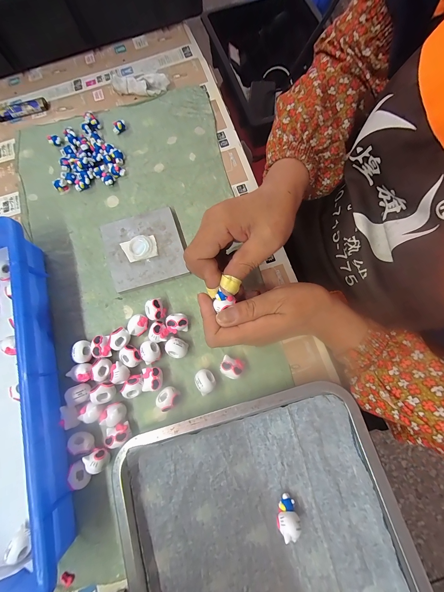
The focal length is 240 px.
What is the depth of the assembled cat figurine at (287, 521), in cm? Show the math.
Edges: (282, 494), (294, 543)
Physical span ≈ 4.9 cm
Span in pixels = √((294 - 282)² + (543 - 494)²) = 50 px
Depth = focal length · physical span / span in pixels = 240 · 4.9 / 50 = 23.5 cm
